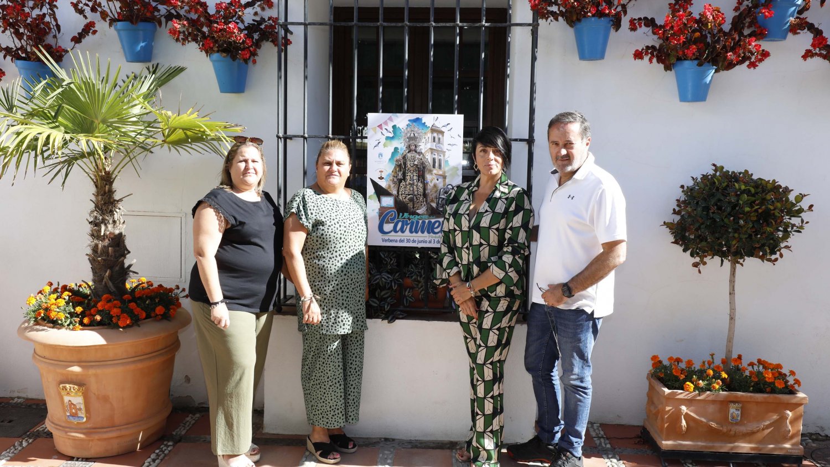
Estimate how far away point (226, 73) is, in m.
3.477
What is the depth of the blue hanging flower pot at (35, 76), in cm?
362.9
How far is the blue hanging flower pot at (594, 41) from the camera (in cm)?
327.1
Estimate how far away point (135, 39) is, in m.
3.523
